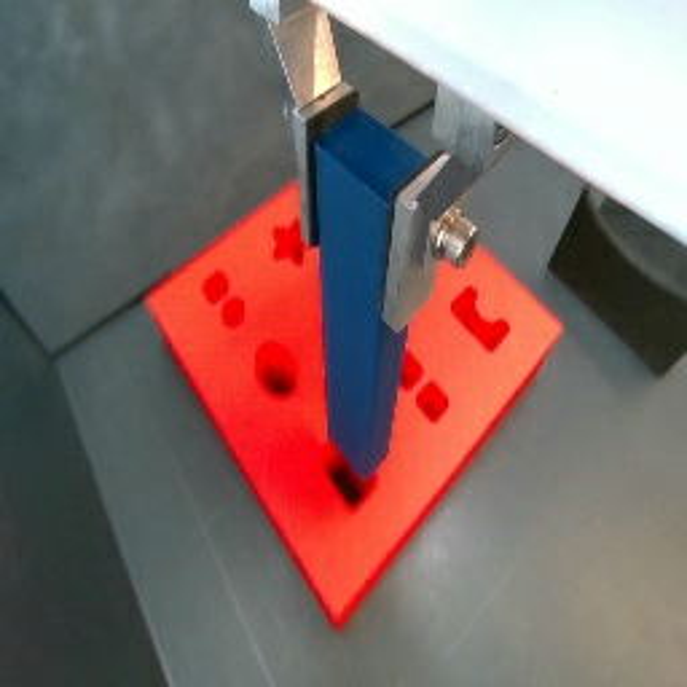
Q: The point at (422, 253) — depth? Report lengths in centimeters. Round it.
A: roughly 13 cm
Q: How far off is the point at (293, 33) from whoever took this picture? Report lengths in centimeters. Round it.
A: roughly 12 cm
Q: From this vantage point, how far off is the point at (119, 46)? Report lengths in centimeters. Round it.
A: roughly 35 cm
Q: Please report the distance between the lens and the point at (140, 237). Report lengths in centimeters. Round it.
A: roughly 38 cm
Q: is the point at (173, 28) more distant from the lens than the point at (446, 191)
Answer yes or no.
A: yes
